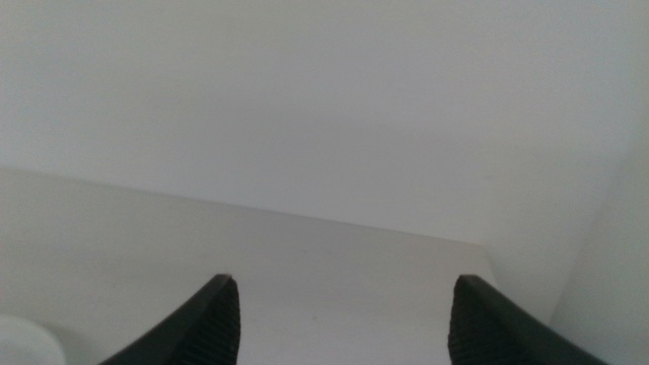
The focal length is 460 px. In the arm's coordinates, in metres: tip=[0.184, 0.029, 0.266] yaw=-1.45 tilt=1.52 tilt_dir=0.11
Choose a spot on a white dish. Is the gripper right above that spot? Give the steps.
White dish: at (30, 348)
Where the gripper would land: below the image
Error right in the image ≈ -0.240 m
Error up in the image ≈ 0.215 m
Image right, in the arm's axes = (cos(yaw), sin(yaw)) = (cos(-1.45), sin(-1.45)) = (0.121, -0.993)
Image up, in the arm's axes = (-sin(yaw), cos(yaw)) = (0.993, 0.121)
Move = error right × image right + error up × image up = -0.240 × (0.121, -0.993) + 0.215 × (0.993, 0.121) = (0.184, 0.264) m
Target = tip + move = (0.184, 0.029) + (0.184, 0.264) = (0.368, 0.293) m
Distance to move = √(0.184² + 0.264²) = 0.322 m
Lined up (within 0.02 m)? 0.322 ≥ 0.02, so no
